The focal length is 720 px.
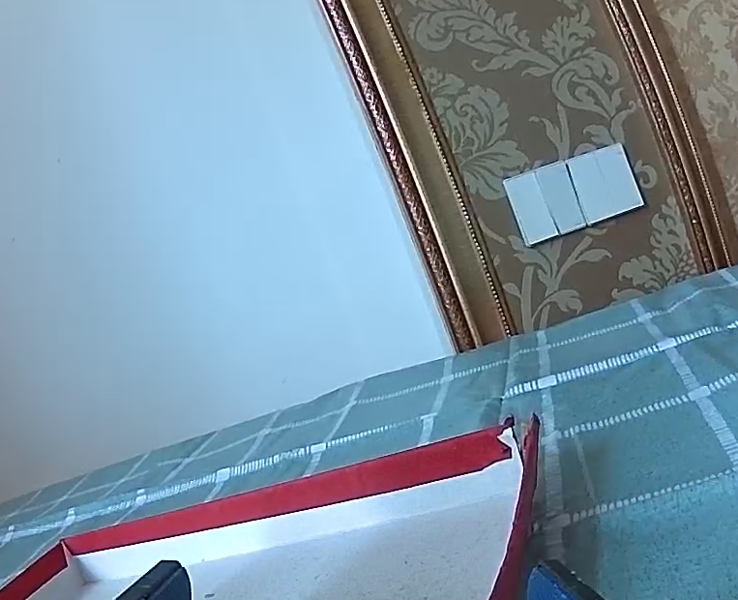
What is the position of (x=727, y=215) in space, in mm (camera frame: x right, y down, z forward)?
(514, -135, 951)

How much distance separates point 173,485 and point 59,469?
0.497 m

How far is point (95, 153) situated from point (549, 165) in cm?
61.2

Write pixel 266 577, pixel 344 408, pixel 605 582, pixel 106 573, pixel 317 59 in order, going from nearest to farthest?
pixel 605 582 → pixel 266 577 → pixel 106 573 → pixel 344 408 → pixel 317 59

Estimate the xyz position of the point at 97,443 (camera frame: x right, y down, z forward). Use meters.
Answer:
(-0.393, 0.199, 0.979)

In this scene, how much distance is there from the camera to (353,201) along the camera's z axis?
3.190ft

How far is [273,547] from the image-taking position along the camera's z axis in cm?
37.7

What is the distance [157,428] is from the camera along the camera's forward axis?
3.220 ft

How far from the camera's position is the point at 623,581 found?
23.8 centimetres

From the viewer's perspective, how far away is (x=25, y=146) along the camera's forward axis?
3.108 feet

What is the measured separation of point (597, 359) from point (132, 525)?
0.337m

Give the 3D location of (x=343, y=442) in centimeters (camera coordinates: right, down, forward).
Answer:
(-1.9, 10.7, 53.6)

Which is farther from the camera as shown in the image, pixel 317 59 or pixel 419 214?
pixel 317 59

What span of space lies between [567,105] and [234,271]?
49.3 cm

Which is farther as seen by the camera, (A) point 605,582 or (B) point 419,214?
(B) point 419,214

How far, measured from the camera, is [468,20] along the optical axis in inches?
34.61

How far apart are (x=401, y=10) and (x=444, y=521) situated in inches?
28.29

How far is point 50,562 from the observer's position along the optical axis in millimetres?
415

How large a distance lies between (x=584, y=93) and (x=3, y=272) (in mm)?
839

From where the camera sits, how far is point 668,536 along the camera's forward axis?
0.254 m

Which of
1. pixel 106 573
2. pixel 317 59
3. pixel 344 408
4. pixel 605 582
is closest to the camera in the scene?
pixel 605 582

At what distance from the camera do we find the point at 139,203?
3.153 ft

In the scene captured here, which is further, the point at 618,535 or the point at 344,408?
the point at 344,408
